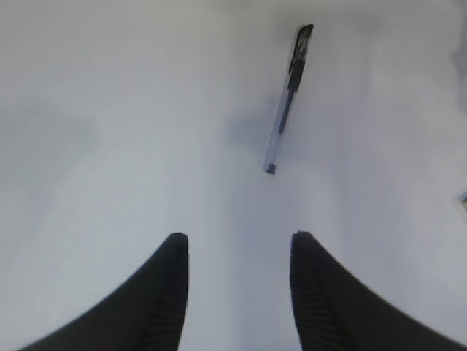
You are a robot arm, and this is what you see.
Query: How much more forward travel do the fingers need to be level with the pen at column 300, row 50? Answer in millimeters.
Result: 260 millimeters
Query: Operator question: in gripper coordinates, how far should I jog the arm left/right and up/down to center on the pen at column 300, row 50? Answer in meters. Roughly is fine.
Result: right by 0.06 meters; up by 0.05 meters
